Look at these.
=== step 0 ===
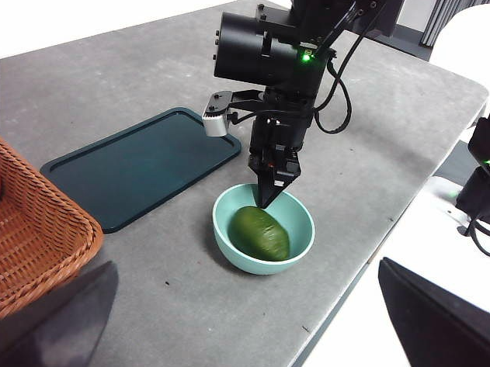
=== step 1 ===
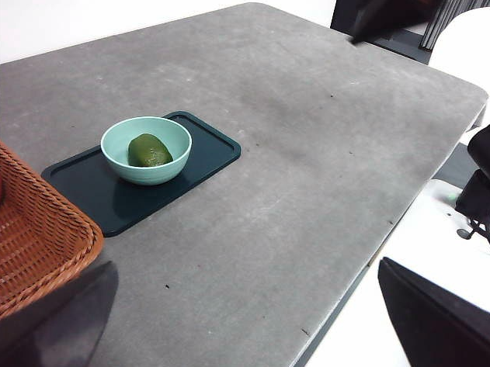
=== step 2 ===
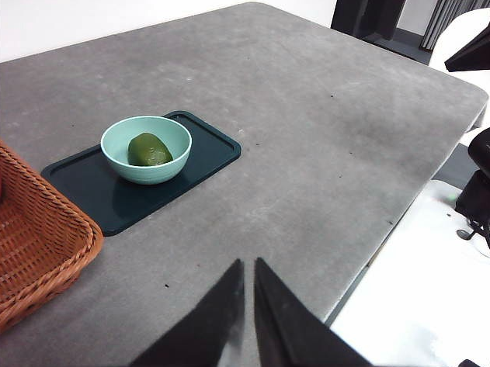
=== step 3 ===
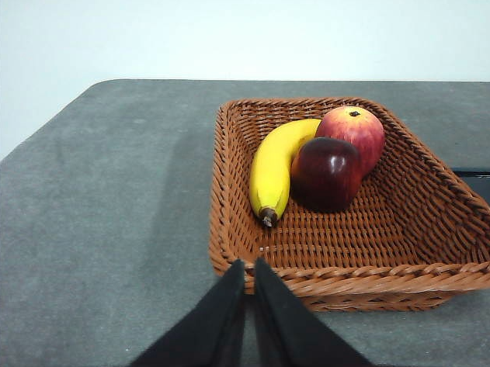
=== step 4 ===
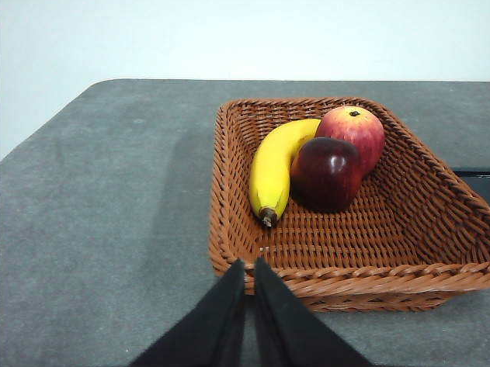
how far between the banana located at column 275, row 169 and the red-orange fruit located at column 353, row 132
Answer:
About 85 mm apart.
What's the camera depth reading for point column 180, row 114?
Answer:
Somewhere near 558 mm.
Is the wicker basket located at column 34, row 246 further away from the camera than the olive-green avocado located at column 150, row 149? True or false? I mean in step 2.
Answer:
False.
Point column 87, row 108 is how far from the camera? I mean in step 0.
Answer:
Maybe 630 mm.
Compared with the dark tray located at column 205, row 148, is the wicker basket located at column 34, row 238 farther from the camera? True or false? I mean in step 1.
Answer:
False.
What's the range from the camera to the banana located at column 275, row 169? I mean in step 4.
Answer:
Roughly 319 mm.
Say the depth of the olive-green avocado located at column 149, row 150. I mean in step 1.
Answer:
Around 497 mm.
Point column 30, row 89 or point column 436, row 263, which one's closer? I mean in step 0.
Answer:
Point column 436, row 263 is the nearer one.
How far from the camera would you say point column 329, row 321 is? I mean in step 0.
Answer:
385 mm.
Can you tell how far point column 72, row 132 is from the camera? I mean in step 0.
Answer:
Somewhere near 576 mm.
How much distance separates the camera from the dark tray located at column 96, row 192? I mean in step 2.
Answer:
It's about 490 mm away.
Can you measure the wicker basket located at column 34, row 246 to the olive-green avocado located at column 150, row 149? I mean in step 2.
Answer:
Roughly 183 mm.
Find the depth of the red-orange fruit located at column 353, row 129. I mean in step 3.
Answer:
It's about 335 mm away.
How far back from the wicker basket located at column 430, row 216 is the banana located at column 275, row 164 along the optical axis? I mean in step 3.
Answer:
It's 45 mm farther away.
